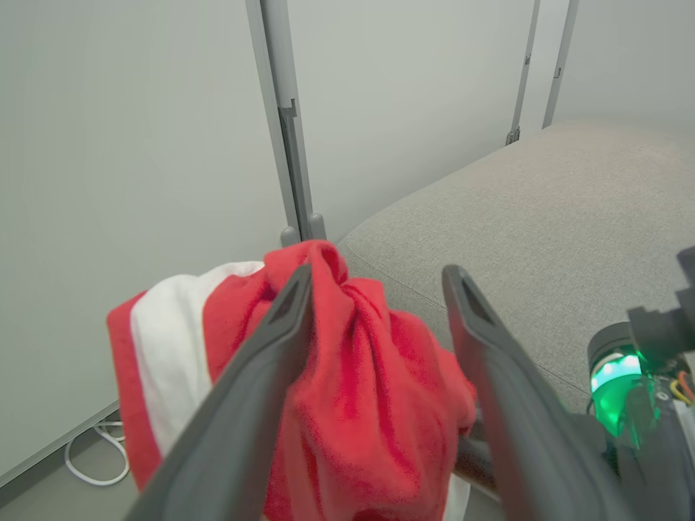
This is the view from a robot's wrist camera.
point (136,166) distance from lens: 0.558 m
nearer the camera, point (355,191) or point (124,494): point (124,494)
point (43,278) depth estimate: 0.534 m
